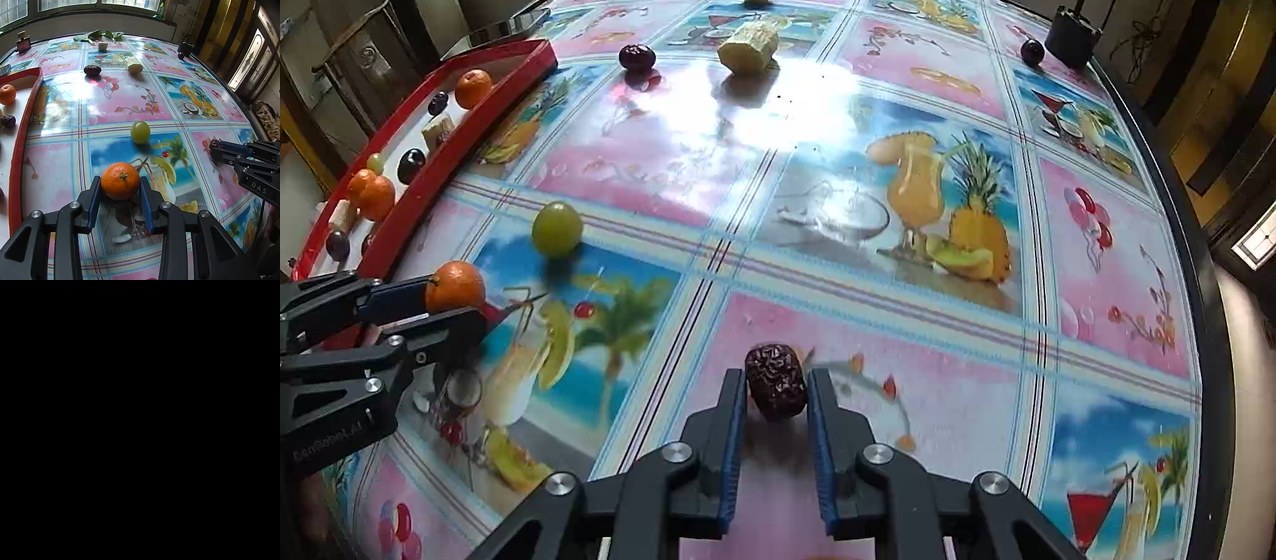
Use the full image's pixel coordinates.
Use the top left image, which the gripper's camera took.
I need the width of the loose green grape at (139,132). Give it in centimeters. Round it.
about 2 centimeters
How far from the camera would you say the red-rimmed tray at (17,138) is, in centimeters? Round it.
about 11 centimeters
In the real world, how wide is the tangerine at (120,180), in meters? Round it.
about 0.03 meters
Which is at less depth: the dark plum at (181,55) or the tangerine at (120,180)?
the tangerine
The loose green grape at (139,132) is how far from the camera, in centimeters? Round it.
about 14 centimeters
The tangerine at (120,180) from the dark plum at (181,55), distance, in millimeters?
about 468 millimeters
